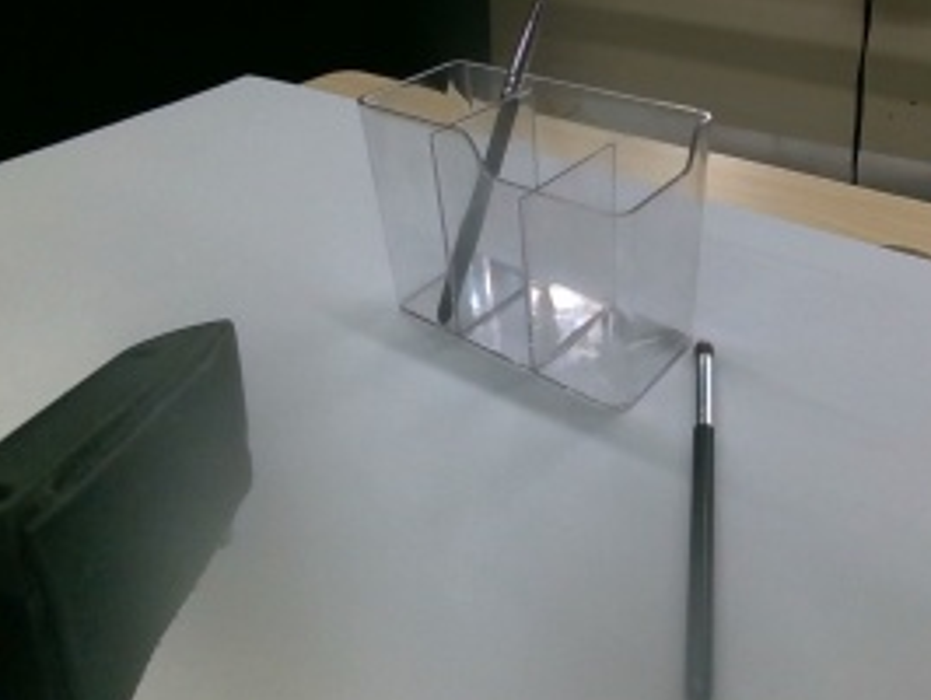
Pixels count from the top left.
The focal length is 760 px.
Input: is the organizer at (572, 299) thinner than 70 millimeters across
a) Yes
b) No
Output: b
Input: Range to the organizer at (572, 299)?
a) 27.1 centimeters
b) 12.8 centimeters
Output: a
